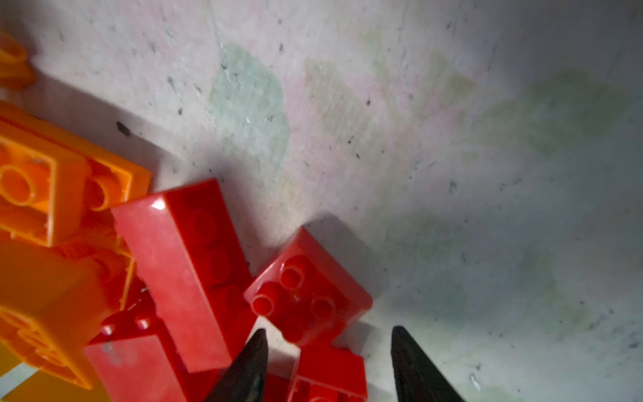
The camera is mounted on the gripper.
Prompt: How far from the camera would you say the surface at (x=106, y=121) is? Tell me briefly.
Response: I'd estimate 9.6 cm.

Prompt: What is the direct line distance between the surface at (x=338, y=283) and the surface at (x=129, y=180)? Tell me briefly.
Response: 8.9 cm

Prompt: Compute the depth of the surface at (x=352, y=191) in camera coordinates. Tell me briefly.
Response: It's 9.7 cm away.

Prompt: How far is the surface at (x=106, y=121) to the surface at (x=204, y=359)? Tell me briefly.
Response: I'd say 10.0 cm.

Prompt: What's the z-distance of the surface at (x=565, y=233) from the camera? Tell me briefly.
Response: I'd estimate 9.6 cm.

